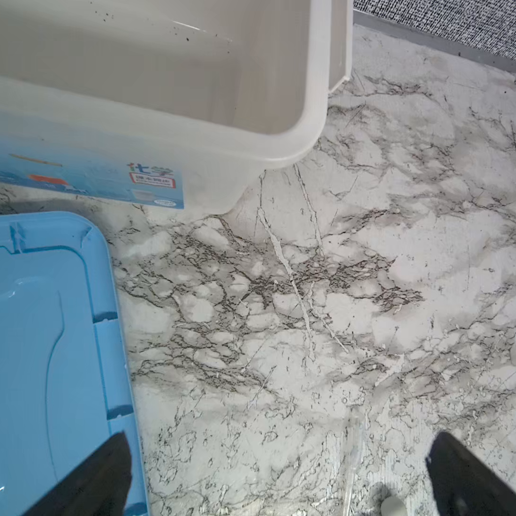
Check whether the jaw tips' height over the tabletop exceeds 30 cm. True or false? false
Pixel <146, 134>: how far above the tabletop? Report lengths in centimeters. 17.3
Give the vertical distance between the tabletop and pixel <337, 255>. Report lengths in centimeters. 0.0
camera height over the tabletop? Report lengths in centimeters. 31.0
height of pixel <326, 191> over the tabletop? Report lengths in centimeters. 0.0
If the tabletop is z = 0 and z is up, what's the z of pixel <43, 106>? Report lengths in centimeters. 17.4
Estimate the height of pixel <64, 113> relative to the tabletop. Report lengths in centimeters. 17.4
